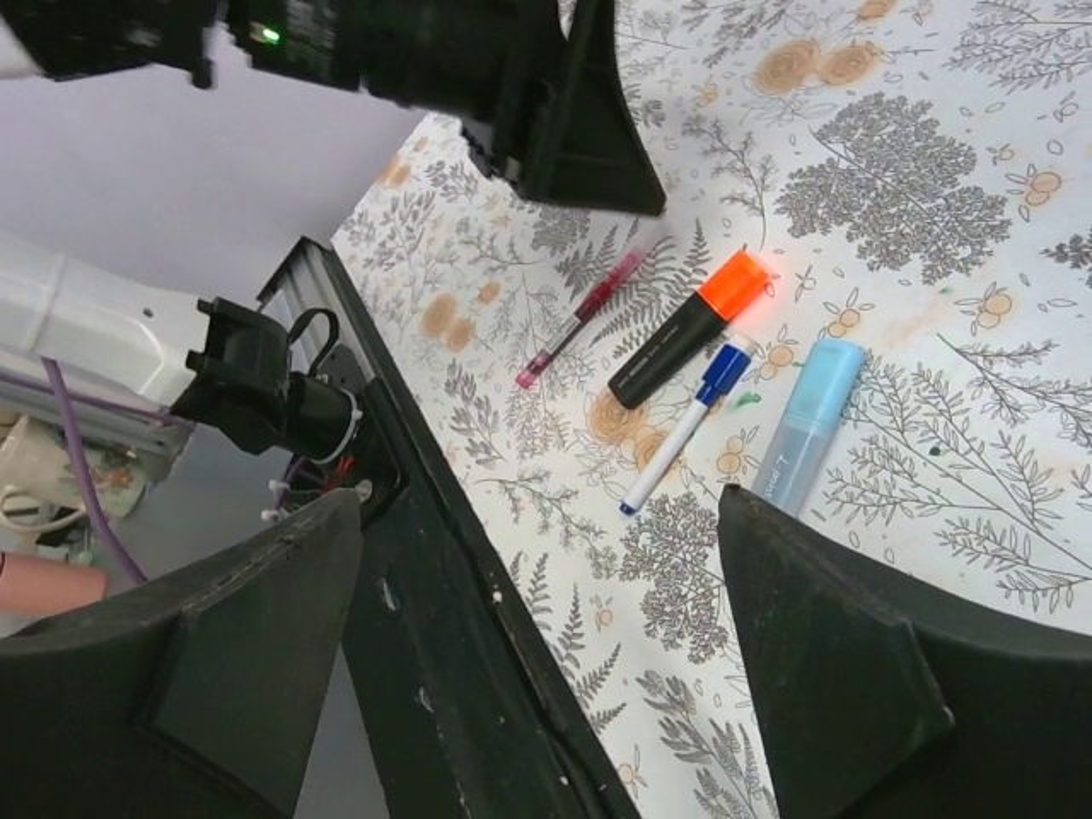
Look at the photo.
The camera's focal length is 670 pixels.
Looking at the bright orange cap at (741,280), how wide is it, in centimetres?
3.4 cm
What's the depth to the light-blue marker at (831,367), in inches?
11.8 in
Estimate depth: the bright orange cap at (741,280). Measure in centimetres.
35.5 cm
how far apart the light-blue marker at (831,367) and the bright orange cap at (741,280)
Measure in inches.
3.1 in
